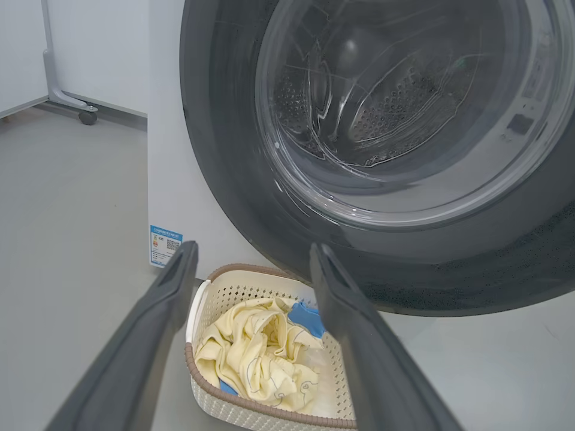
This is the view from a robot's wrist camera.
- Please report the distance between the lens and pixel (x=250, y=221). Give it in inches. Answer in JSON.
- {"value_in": 17.4}
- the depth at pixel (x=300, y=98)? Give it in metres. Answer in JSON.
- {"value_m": 0.408}
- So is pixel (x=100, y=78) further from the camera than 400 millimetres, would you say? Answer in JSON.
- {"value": true}
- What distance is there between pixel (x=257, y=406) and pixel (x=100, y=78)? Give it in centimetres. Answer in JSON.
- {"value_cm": 114.1}
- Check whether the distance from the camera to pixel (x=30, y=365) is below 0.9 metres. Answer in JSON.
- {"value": true}
